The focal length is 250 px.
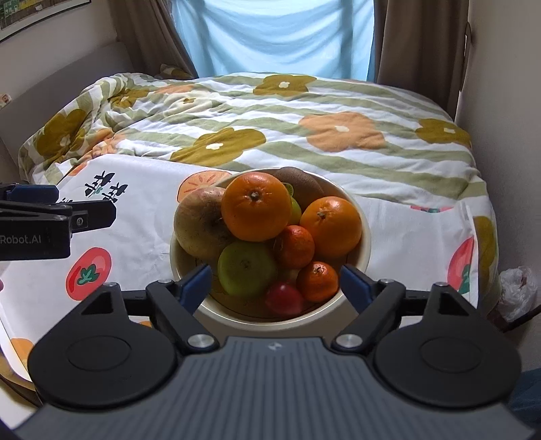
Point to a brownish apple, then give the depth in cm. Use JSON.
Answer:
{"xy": [197, 225], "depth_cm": 21.8}

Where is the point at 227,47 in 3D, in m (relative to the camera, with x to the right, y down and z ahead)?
(-0.300, -1.050, 1.400)

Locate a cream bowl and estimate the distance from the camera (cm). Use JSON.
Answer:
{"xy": [365, 234], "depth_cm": 23.1}

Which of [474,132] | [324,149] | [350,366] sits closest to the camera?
[350,366]

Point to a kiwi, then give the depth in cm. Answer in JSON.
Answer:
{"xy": [300, 184], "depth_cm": 27.4}

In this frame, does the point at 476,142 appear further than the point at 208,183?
Yes

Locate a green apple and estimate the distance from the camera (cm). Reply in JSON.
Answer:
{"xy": [245, 267], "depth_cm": 20.2}

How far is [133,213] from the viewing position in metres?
0.327

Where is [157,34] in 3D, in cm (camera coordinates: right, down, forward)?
(-80.9, -120.4, 130.9)

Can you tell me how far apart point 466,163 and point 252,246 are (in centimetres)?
69.5

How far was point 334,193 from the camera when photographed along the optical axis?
0.278 m

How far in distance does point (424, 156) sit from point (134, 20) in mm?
1918

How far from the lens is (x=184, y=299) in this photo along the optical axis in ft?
0.324

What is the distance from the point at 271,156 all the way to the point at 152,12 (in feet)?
4.893

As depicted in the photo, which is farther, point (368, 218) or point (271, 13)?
point (271, 13)

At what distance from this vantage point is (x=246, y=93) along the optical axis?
3.529 ft

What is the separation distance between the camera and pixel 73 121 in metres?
0.818

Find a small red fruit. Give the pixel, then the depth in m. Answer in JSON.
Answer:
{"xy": [283, 299], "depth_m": 0.196}

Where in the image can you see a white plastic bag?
[518,291]

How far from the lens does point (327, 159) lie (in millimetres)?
680

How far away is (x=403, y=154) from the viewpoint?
2.207 feet

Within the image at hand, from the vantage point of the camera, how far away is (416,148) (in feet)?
2.247

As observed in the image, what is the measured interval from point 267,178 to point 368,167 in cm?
52.1
